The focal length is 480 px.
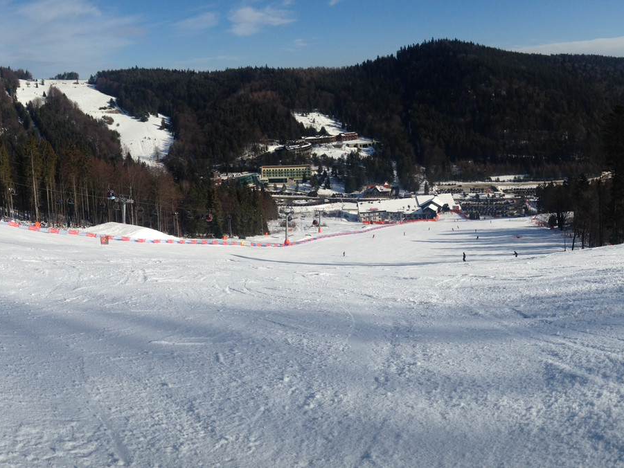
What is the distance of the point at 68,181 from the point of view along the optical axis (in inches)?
2282

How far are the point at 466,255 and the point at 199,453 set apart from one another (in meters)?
38.1

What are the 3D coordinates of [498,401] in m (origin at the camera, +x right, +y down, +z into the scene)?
(1.56, 1.40, 4.07)

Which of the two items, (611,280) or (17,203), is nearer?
(611,280)

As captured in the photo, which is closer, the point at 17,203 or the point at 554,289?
the point at 554,289

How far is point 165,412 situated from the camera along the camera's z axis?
3855mm

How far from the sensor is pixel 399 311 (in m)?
8.05

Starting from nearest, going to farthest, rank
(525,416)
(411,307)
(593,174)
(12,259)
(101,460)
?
(101,460)
(525,416)
(411,307)
(12,259)
(593,174)

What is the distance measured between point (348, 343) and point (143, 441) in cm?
302

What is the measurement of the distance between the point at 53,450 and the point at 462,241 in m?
52.1

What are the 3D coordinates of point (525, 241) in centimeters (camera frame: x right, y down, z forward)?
(2194, 83, 5026)

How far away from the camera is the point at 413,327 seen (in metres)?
6.81

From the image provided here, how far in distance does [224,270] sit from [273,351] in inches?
355

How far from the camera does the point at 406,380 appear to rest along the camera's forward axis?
4615mm

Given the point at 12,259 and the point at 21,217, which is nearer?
the point at 12,259

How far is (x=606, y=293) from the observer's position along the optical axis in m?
8.21

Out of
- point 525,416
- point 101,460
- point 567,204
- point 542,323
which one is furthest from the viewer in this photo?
point 567,204

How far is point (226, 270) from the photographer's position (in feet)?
46.9

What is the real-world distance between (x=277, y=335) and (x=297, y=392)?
6.59 feet

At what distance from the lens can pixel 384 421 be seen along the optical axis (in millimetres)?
3765

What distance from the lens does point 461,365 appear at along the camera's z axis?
4977 mm

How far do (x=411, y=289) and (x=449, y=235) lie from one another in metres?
53.9

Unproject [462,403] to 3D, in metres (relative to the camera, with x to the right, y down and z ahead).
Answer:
(1.25, 1.41, 4.06)
